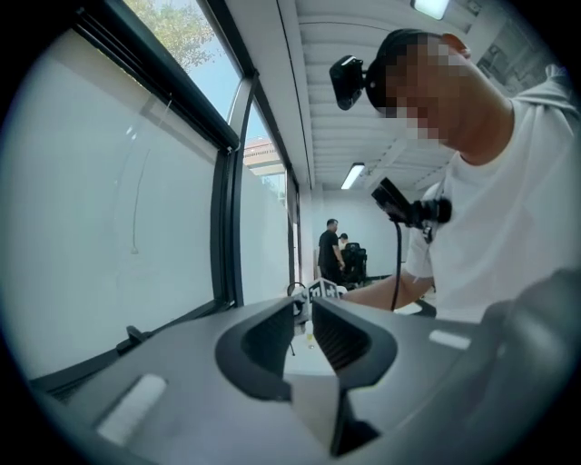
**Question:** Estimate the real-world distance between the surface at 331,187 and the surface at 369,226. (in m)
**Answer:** I get 1.31 m.

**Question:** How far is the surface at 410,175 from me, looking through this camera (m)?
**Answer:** Depth: 2.39 m.

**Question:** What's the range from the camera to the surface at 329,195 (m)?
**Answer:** About 3.27 m from the camera.

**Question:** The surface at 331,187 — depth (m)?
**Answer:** It's roughly 3.25 m from the lens.

